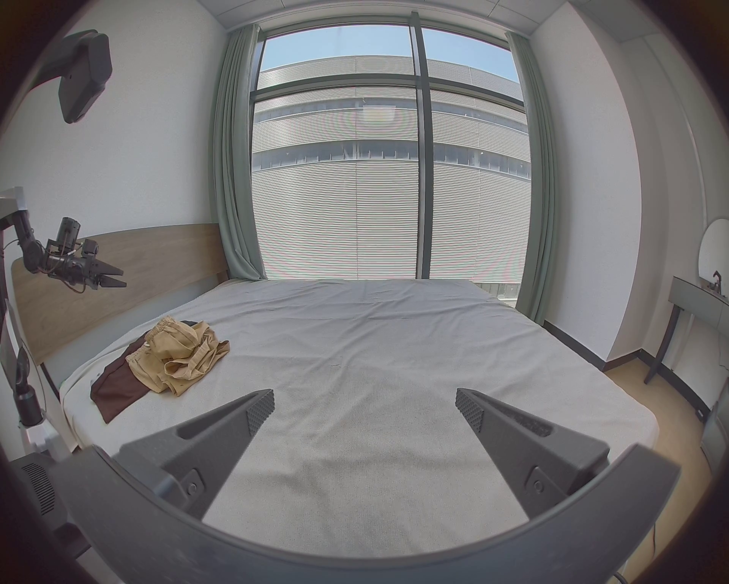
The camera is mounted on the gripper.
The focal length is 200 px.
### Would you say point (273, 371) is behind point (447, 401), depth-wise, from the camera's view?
yes

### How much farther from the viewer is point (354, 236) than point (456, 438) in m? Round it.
approximately 1.2 meters

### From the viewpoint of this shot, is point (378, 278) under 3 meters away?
yes

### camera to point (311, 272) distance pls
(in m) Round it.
approximately 1.6 meters

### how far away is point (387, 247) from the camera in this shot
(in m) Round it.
approximately 1.5 meters

